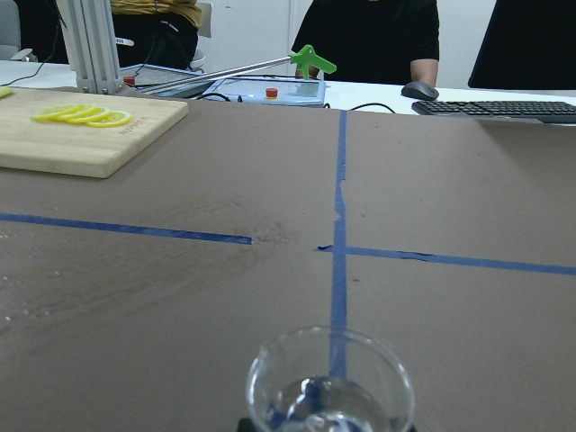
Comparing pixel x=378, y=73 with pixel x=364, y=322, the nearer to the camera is pixel x=364, y=322.
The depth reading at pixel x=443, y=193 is 42.8 centimetres.
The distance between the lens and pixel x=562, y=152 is 54.7 centimetres.
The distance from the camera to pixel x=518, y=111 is 102.7 centimetres.
